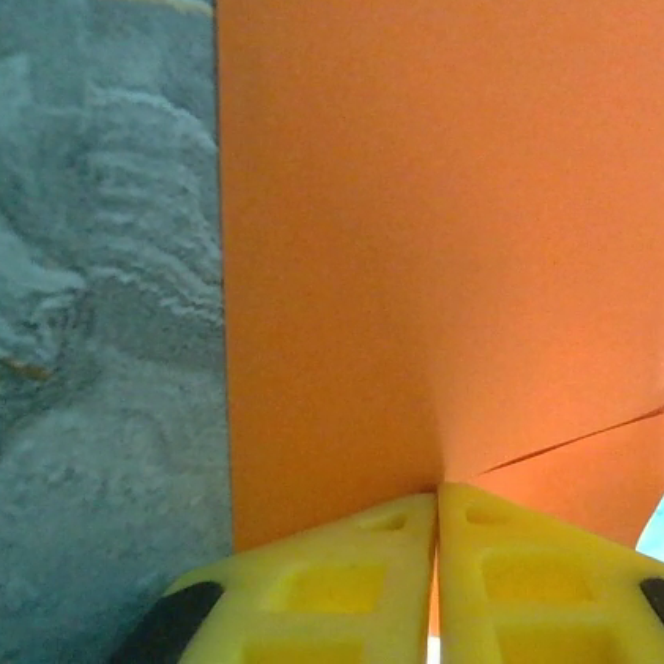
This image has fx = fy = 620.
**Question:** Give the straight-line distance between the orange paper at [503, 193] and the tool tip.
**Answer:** 2.1 inches

